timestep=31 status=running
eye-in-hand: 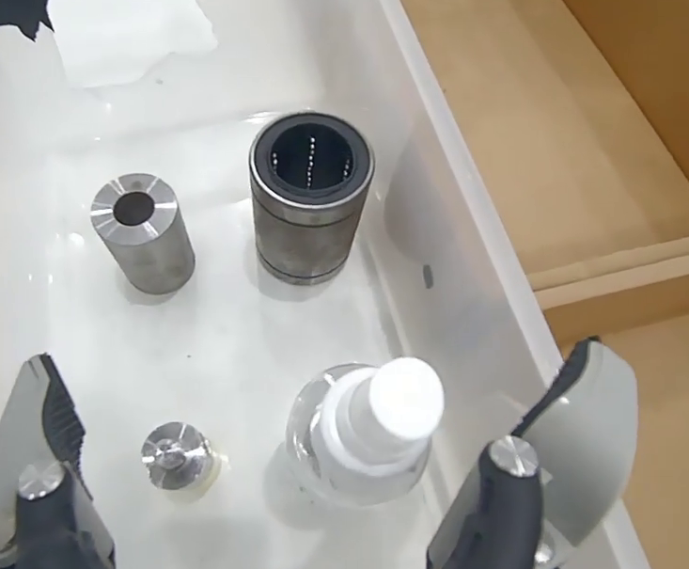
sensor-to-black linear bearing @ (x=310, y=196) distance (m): 0.180
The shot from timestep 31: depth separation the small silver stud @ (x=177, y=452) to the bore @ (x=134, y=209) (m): 0.042
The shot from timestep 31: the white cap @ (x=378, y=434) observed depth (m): 0.082
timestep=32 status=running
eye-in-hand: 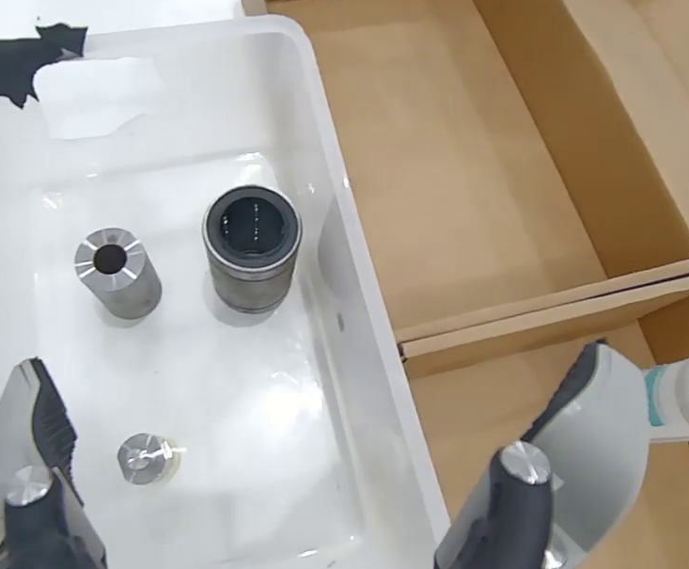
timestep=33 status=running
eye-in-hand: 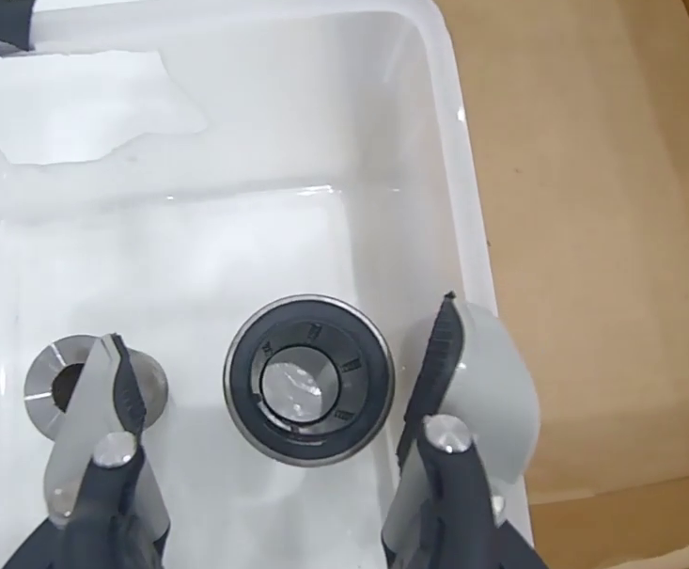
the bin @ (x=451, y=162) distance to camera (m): 0.126
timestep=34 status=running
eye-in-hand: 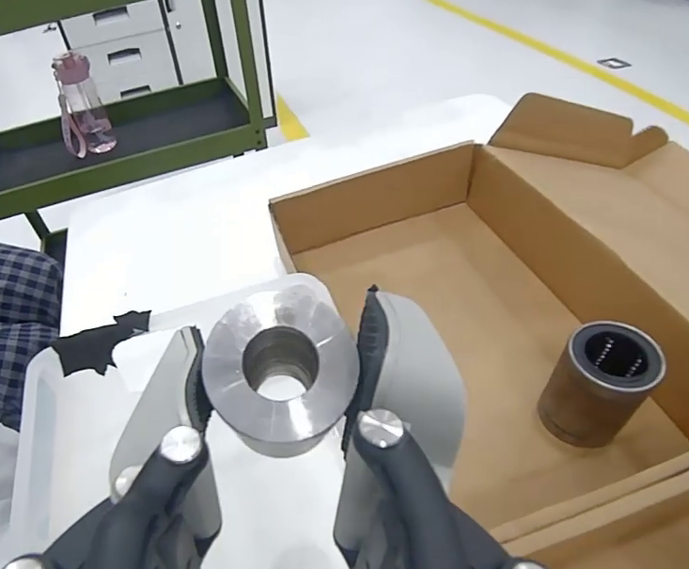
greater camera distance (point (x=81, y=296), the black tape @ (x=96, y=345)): point (x=81, y=296)
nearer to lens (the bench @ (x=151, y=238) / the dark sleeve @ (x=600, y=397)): dark sleeve
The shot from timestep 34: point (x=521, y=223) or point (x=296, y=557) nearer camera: point (x=296, y=557)
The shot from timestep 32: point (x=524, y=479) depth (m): 0.081
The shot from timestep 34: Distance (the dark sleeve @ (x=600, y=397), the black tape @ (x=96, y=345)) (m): 0.309
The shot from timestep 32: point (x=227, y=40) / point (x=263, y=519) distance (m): 0.268
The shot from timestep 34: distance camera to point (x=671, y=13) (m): 2.833
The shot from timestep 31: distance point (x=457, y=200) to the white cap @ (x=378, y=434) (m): 0.104
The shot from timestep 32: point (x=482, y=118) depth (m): 0.378
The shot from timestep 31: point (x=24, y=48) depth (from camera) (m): 0.204
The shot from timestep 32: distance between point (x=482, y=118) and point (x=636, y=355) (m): 0.212
